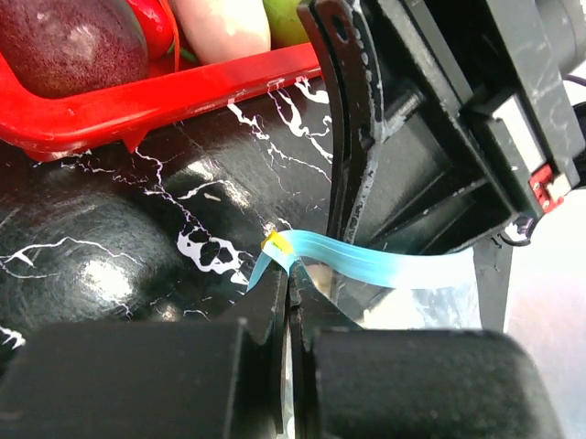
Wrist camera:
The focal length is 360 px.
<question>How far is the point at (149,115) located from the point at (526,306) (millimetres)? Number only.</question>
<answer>512</answer>
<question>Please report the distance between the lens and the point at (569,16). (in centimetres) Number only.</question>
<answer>9.9</answer>
